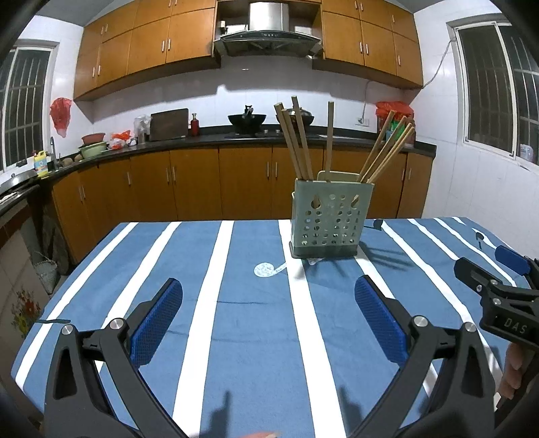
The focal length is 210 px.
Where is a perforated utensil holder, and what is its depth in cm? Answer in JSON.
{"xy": [328, 212], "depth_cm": 33.0}
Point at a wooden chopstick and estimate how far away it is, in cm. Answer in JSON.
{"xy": [304, 145], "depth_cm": 26.5}
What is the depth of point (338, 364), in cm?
17.7
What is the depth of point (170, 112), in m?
1.672
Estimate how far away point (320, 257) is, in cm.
36.6
